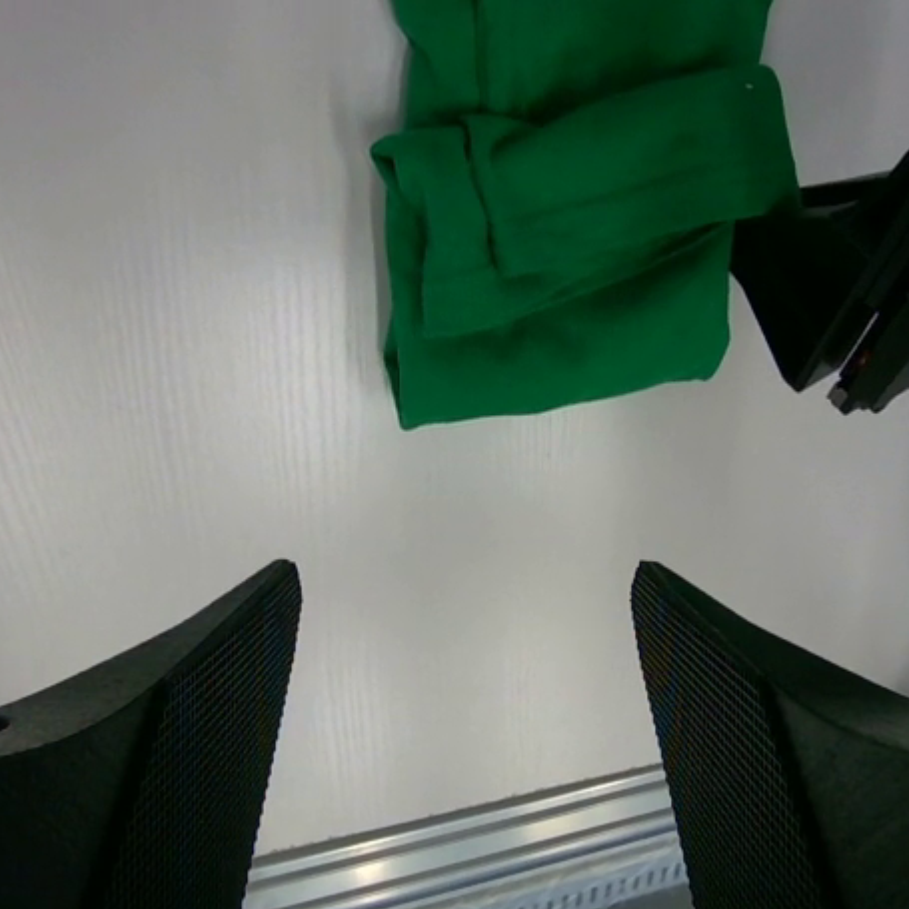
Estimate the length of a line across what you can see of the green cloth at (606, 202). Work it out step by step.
Actual size ≈ 15.2 cm
Edge pixels: (385, 215), (796, 191)
Size in the image = sqrt((796 - 385)^2 + (215 - 191)^2) = 412 px
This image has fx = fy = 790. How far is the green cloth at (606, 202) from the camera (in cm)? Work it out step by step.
Distance from the camera = focal length * actual size / size in the image = 790 * 15.2 / 412 = 29.1 cm
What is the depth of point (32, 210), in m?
0.271
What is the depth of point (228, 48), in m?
0.266
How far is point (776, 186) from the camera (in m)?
0.289
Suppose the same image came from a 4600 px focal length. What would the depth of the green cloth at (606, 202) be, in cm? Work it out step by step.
Distance from the camera = focal length * actual size / size in the image = 4600 * 15.2 / 412 = 169.7 cm
